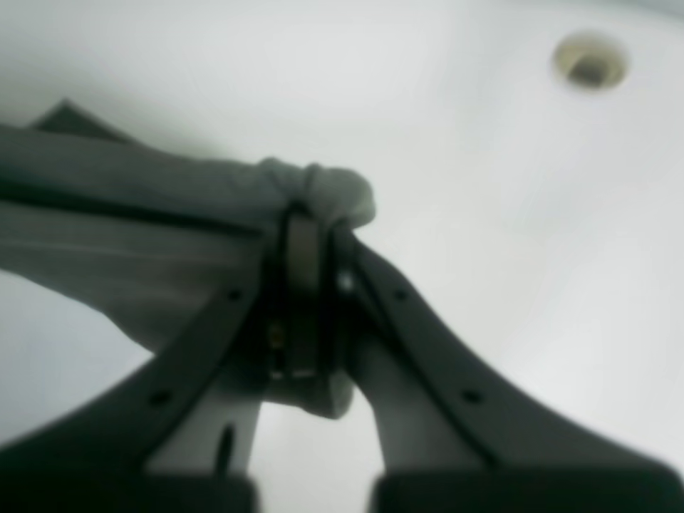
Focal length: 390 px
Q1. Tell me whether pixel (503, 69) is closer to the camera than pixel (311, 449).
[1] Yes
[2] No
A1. 2

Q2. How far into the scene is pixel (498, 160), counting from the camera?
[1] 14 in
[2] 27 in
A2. 1

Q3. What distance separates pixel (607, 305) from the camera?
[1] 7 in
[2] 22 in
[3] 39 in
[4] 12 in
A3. 4

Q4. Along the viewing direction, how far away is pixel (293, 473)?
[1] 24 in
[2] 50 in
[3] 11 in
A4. 3

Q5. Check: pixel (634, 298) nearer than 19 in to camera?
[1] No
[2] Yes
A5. 2

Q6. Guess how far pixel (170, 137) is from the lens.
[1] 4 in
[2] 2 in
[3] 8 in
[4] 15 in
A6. 4

